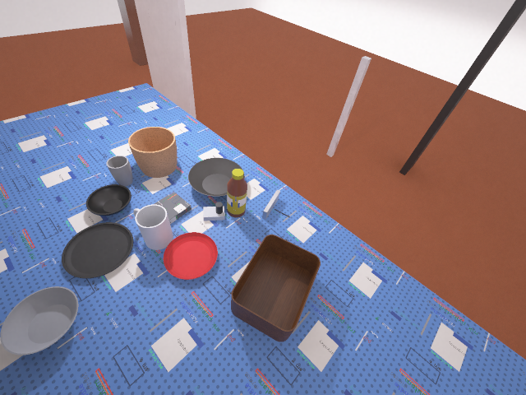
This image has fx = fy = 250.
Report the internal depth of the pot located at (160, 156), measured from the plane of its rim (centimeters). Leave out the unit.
11
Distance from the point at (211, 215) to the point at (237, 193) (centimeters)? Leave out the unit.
11
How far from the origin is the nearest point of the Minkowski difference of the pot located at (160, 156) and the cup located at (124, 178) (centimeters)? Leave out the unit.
2
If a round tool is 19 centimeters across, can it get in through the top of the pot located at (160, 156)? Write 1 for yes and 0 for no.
0
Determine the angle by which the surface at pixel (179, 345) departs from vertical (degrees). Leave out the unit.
90
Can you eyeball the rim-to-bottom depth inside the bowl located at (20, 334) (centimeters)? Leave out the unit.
3
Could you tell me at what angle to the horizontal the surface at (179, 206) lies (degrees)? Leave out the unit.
1
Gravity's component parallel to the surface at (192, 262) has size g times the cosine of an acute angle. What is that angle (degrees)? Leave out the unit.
90
